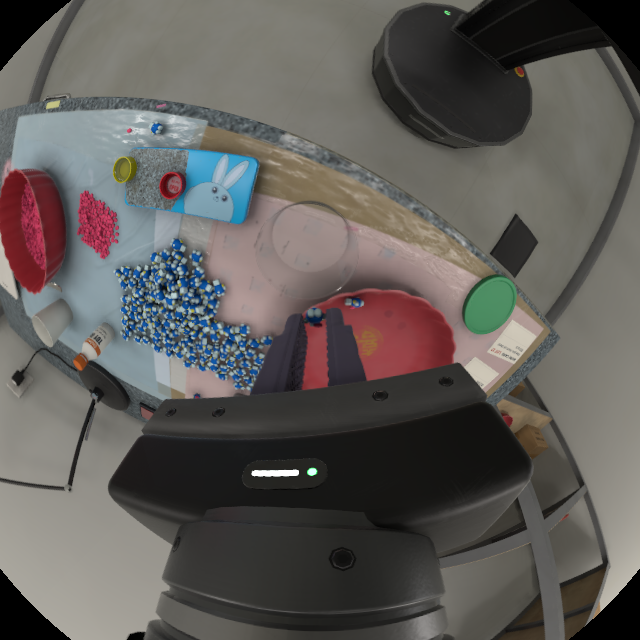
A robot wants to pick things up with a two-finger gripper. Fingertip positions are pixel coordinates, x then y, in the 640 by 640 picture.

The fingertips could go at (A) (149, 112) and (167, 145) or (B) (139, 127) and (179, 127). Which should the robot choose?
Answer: B

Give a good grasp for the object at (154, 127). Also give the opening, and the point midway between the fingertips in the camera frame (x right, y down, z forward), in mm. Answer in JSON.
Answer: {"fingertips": [[149, 137], [166, 118]], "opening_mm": 29, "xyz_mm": [-176, -208, 164]}

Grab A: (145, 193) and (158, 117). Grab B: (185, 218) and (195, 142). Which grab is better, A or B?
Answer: B

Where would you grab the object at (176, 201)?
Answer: [[176, 219], [188, 139]]

